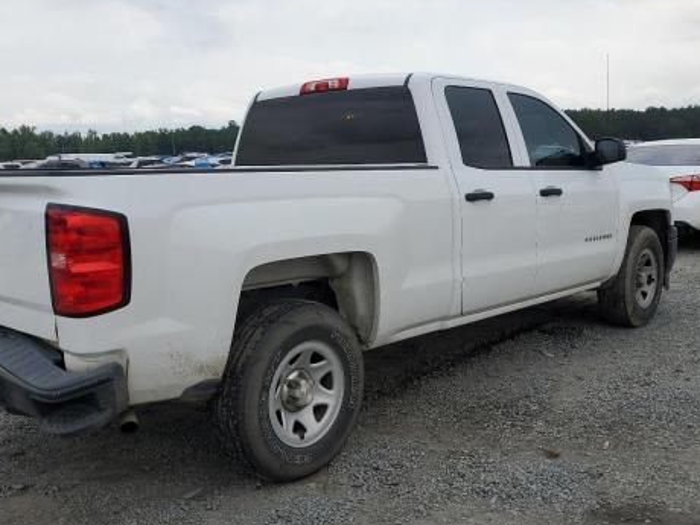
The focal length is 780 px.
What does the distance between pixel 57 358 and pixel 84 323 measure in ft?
0.73

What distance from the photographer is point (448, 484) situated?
364 centimetres

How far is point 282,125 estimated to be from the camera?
5135 mm

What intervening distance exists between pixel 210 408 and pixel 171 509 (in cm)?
48

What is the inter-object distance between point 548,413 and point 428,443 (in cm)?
85

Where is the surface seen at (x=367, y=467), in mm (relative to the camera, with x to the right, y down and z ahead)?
(85, 1013, 3843)

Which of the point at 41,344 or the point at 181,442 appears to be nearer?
the point at 41,344

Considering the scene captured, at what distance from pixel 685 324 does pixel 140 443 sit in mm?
4713

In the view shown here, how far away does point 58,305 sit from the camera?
287 centimetres

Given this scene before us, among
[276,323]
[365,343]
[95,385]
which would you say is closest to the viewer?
[95,385]

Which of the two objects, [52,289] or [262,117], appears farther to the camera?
[262,117]

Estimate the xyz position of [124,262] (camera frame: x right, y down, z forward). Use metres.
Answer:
(-0.84, 0.00, 2.87)

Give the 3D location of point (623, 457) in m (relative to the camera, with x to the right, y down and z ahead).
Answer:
(1.35, 0.96, 3.93)

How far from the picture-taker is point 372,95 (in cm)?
470

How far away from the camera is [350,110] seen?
15.8 feet

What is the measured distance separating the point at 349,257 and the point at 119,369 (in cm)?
143

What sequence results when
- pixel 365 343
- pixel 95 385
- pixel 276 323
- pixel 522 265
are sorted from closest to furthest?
pixel 95 385, pixel 276 323, pixel 365 343, pixel 522 265

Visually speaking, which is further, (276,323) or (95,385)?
(276,323)

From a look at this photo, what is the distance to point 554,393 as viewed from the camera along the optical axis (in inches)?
195

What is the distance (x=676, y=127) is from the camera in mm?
68688

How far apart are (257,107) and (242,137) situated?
9.4 inches

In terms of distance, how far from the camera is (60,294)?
286 centimetres

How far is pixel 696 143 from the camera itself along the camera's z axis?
11.6m
